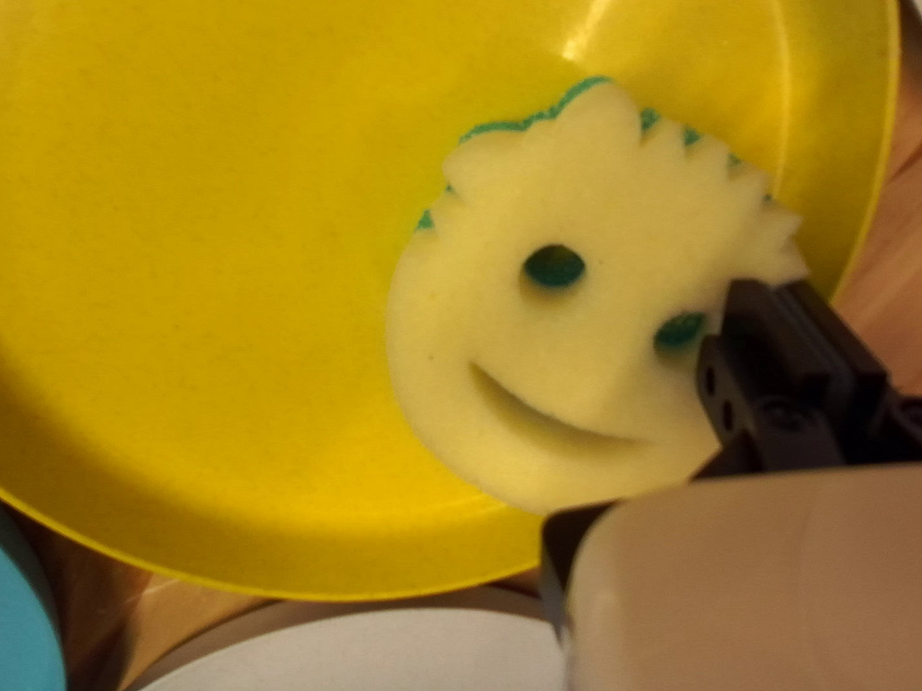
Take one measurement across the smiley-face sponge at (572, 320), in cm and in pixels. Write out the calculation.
Actual size ≈ 9.7 cm
Edges: (487, 494), (672, 121)
Apparent size = √((672 - 487)² + (494 - 121)²) = 416 px
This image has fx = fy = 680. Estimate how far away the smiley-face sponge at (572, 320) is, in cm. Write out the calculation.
Depth = focal length × actual size / apparent size = 680 × 9.7 / 416 = 15.9 cm
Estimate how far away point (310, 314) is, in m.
0.190
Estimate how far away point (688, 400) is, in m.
0.163
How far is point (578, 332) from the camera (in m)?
0.156
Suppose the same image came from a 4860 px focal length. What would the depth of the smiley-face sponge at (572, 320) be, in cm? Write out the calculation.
Depth = focal length × actual size / apparent size = 4860 × 9.7 / 416 = 113.3 cm
